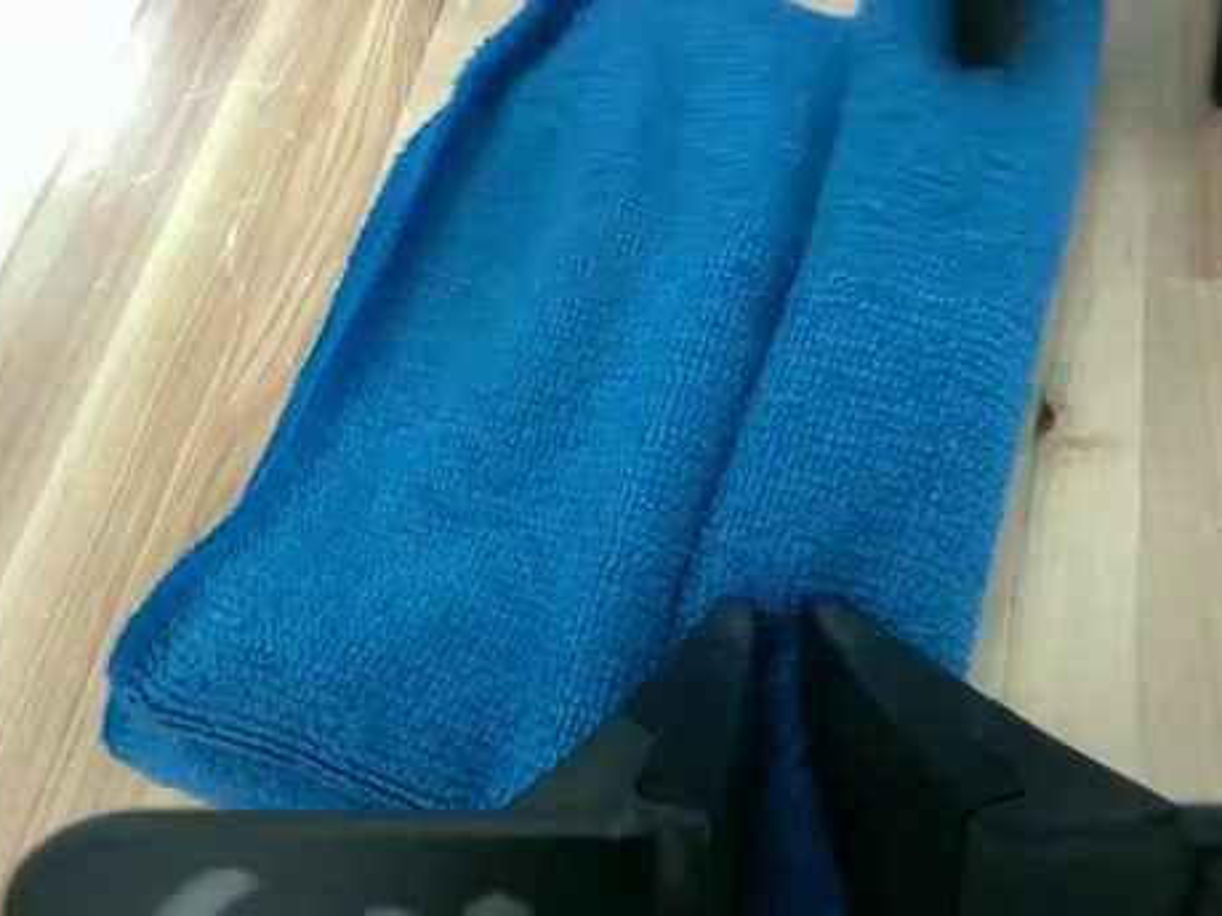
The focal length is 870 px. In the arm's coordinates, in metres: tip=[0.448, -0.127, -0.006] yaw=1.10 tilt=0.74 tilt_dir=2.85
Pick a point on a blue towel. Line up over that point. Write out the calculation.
Blue towel: at (762, 565)
Spot straight below the gripper: (772, 641)
Error right in the picture ≈ -0.001 m
Error up in the picture ≈ 0.008 m
Picture right, in the arm's axes = (cos(yaw), sin(yaw)) = (cos(1.10), sin(1.10)) = (0.454, 0.891)
Picture up, in the arm's axes = (-sin(yaw), cos(yaw)) = (-0.891, 0.454)
Move = error right × picture right + error up × picture up = -0.001 × (0.454, 0.891) + 0.008 × (-0.891, 0.454) = (-0.008, 0.003) m
New position = tip + move = (0.448, -0.127) + (-0.008, 0.003) = (0.440, -0.124) m
Length of the move = √((-0.008)² + 0.003²) = 0.009 m
Lined up before the move (within 0.02 m)? 0.009 < 0.02, so yes
